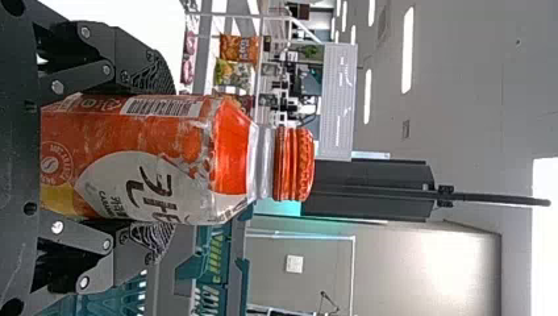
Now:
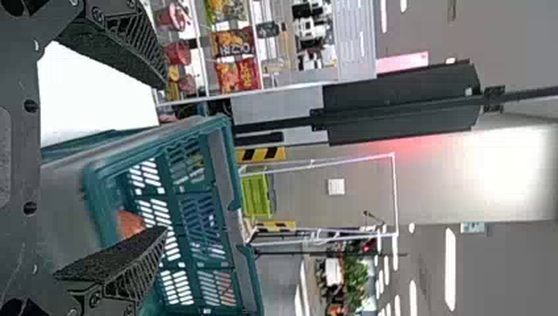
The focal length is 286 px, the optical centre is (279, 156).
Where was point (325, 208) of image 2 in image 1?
[281, 286]
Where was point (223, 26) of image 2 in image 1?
[228, 90]
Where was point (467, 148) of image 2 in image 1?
[417, 244]
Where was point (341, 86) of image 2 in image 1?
[321, 162]
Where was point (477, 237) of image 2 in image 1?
out of view
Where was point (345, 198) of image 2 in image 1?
[302, 277]
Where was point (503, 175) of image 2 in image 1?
[448, 276]
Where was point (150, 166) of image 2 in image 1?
hidden
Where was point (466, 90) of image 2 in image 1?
[423, 184]
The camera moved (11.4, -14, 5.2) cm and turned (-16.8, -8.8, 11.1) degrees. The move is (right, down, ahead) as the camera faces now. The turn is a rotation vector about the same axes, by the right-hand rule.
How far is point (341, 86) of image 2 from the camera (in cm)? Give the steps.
In image 1: (321, 162)
Lens distortion: small
With the camera's turn undone = (321, 162) rotated by (16.8, 8.8, -11.1) degrees = (362, 62)
Disparity in y = 62 - 86 = -24 px
Pixels from centre = 62 - 156 = -94 px
Depth = (focal length × move down - pixels from centre × move ahead) / disparity = (286 × (-14) - (-94) × 5.2) / (-24) = (-4004 - (-488.8)) / (-24) = -3515.2 / (-24) = 146.5 cm
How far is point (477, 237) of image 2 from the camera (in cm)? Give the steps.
In image 1: out of view, so can't triangulate
Depth by eye ≈ 308.4 cm
